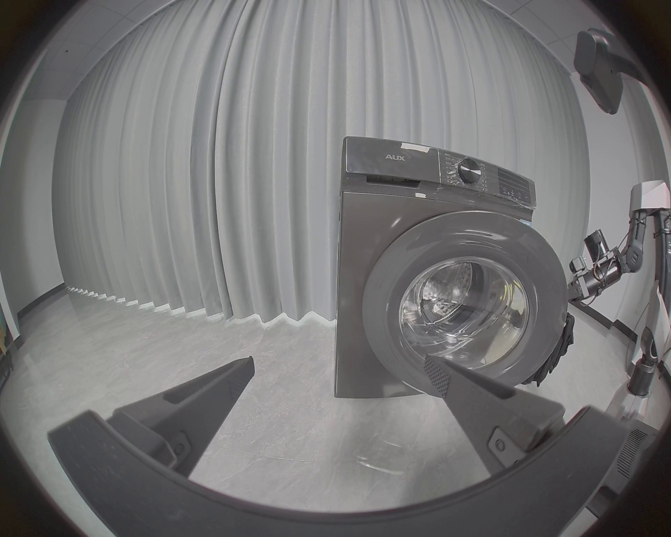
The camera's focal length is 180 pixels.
[request] distance camera pixel (423, 271)
Use cm. No need to be exact. Leave out the unit.
[reply] 41
[request] Straight-line distance, pixel (423, 271) to pixel (255, 301), in cm? No need to be exact. Leave out the unit.
[reply] 96
[request] Measure how far pixel (273, 396) and pixel (208, 305) are from each other. Use cm. No need to be exact. Leave out the unit.
[reply] 75
[request] Given pixel (228, 126) and pixel (208, 305), return the one closer to the camera.
[reply] pixel (228, 126)
[request] How far into the scene is pixel (273, 396), counting from the camera, in cm? No need to be exact. Leave out the unit.
[reply] 61
[request] How far is pixel (228, 126) located from pixel (193, 303), in cm? No need to be exact. Leave out the unit.
[reply] 110
